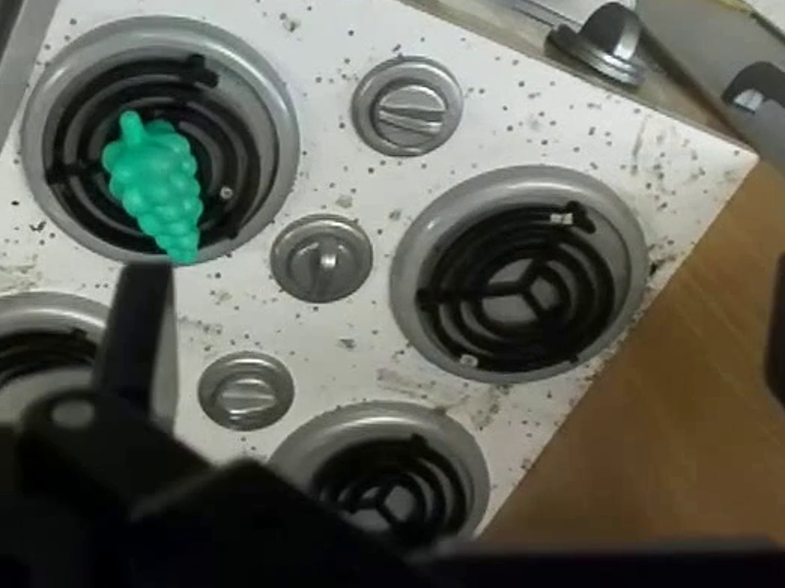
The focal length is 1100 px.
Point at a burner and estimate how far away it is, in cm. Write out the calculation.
Position in the image: (518, 286)
Endpoints: (420, 310), (610, 272)
Size in pixels = √((610 − 420)² + (310 − 272)²) = 194 px
True size ≈ 10.1 cm
Distance = focal length × true size / size in pixels = 1100 × 10.1 / 194 = 57.3 cm
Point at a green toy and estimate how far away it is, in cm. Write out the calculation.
Position in the image: (149, 166)
Endpoints: (130, 211), (193, 157)
Size in pixels = √((193 − 130)² + (211 − 157)²) = 83 px
True size ≈ 3.7 cm
Distance = focal length × true size / size in pixels = 1100 × 3.7 / 83 = 49.0 cm
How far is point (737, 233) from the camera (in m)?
0.560
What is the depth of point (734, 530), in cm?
50.4
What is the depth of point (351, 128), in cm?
54.1
